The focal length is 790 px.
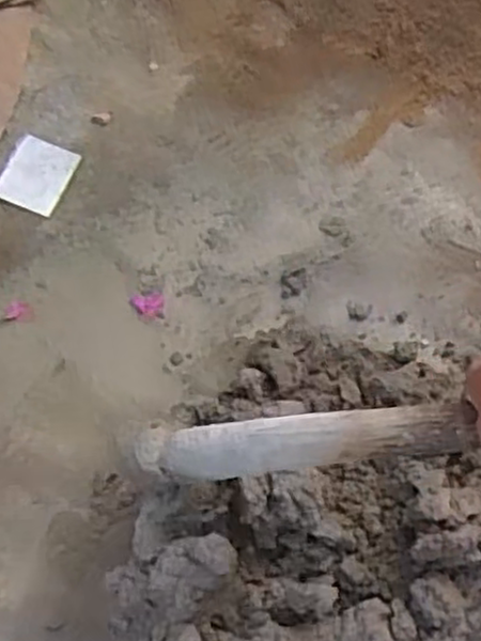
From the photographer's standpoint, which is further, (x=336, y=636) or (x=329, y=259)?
(x=329, y=259)

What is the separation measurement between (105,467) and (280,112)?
22.72 inches

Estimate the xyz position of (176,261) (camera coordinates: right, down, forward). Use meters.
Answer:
(-0.082, -0.078, 1.038)

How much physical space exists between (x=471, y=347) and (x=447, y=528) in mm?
282

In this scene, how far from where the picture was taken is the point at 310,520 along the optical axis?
2.453 feet

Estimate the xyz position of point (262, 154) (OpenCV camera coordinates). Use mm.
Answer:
(32, -237, 1122)

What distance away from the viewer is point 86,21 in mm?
1174

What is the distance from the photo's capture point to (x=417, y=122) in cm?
112.1

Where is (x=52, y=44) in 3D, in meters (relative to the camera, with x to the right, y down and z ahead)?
(-0.271, -0.401, 1.145)

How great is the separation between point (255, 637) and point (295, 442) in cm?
19.6

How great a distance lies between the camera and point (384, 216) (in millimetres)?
1040

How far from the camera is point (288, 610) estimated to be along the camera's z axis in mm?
732

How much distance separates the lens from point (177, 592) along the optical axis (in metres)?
0.67

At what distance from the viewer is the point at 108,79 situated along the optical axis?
1161mm

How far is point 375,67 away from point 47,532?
789 millimetres

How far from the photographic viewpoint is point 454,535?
0.69 meters

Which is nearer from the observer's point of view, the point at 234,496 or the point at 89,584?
the point at 234,496

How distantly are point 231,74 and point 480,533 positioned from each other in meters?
0.78

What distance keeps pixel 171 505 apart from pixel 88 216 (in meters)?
0.49

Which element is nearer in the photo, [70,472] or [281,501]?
[281,501]

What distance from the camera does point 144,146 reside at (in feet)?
3.69

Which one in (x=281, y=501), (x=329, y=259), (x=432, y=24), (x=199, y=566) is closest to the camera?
(x=199, y=566)

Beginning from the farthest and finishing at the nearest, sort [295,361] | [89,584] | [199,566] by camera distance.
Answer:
1. [295,361]
2. [89,584]
3. [199,566]
